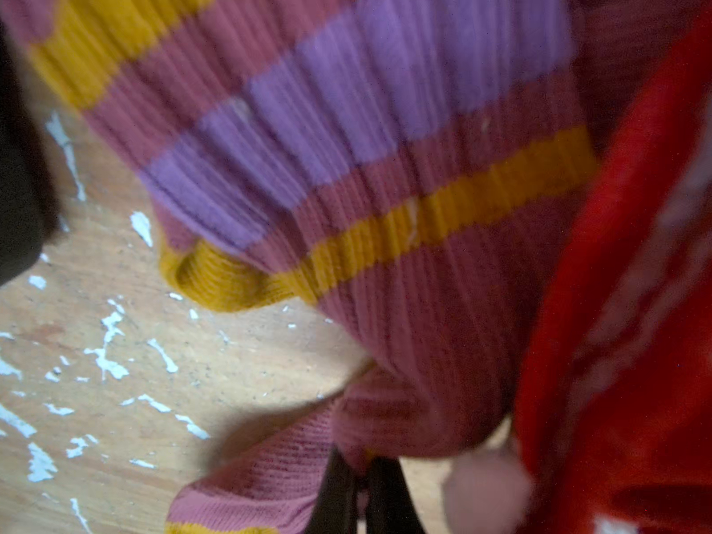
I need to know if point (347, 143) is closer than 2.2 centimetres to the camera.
no
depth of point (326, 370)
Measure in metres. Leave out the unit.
0.101
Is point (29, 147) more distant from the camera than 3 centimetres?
yes
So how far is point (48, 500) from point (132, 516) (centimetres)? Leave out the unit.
5.4
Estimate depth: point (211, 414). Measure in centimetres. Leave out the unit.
12.1
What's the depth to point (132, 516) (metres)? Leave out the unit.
0.171
